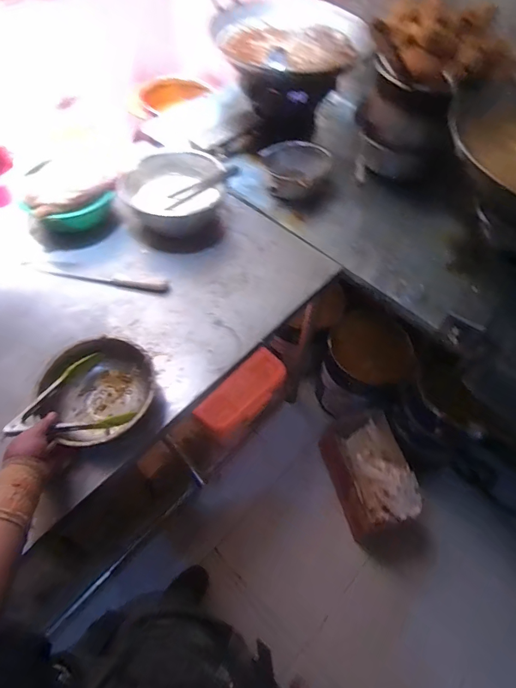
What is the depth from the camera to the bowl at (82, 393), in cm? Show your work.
Edges: (36, 393), (154, 393)
True span parallel to the image plane ~ 23.5 cm
Apparent span = 154 - 36 = 118 px
Focal length ~ 410 px
Distance from the camera = focal length * true span / apparent span = 410 * 23.5 / 118 = 81.7 cm
